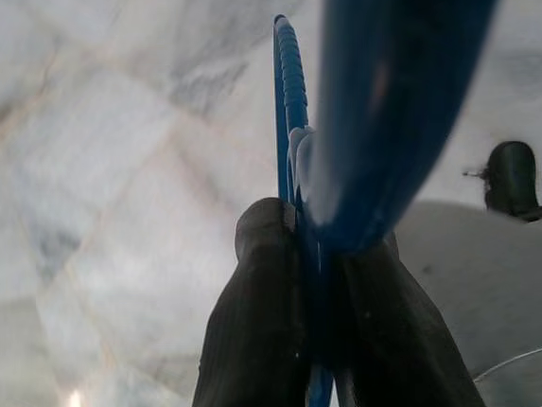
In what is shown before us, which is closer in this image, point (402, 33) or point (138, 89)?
point (402, 33)

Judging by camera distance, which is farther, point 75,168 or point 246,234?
point 75,168

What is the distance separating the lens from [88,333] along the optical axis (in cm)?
71.5

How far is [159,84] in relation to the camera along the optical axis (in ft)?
2.007

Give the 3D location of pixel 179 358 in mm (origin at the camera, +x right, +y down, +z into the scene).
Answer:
(-166, 279, 698)

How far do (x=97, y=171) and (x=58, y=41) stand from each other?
0.218 metres

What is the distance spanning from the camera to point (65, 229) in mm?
685

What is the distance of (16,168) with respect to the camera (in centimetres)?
67.8

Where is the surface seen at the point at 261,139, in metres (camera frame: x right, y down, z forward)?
(-0.015, -0.103, 0.616)

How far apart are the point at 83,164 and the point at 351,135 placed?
2.218 feet

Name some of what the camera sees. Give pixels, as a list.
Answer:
- blue hanger [392, 87]

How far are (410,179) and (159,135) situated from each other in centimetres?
60.8

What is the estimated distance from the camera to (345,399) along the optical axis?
62mm

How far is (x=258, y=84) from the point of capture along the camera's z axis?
59.5cm

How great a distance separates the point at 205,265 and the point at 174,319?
4.64 inches

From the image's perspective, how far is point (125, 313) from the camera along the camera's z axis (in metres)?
0.697

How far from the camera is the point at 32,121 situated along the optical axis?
65.0 cm
